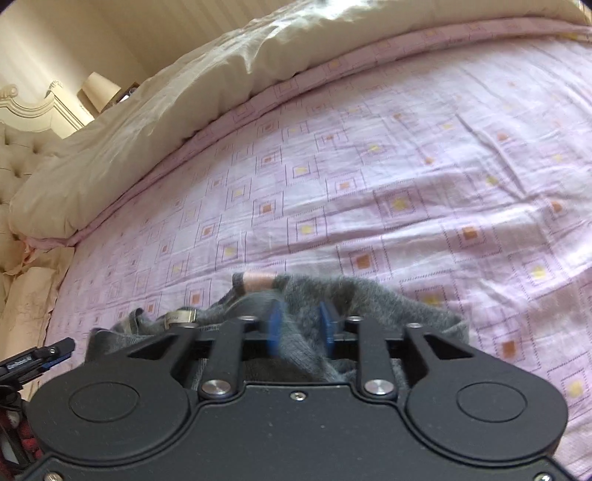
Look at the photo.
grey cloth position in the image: (370, 296)
